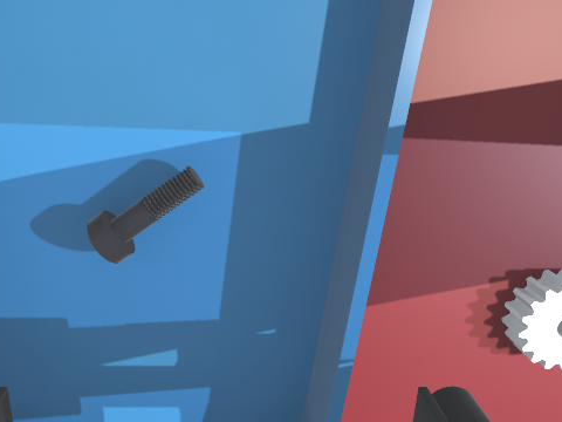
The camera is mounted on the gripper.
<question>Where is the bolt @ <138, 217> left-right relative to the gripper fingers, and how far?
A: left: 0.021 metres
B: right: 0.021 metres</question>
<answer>A</answer>
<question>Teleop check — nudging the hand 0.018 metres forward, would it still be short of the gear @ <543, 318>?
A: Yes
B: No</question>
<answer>A</answer>
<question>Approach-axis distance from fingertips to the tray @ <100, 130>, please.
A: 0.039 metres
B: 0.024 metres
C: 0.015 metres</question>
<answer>A</answer>
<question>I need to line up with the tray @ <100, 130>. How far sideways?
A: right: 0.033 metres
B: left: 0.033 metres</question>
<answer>B</answer>
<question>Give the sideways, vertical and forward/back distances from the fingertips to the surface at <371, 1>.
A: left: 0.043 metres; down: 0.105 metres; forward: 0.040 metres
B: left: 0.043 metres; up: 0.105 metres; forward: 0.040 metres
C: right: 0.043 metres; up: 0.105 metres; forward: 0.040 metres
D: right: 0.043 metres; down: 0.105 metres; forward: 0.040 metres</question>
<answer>C</answer>
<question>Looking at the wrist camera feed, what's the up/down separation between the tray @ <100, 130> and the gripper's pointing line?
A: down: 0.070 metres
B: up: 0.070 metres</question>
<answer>B</answer>
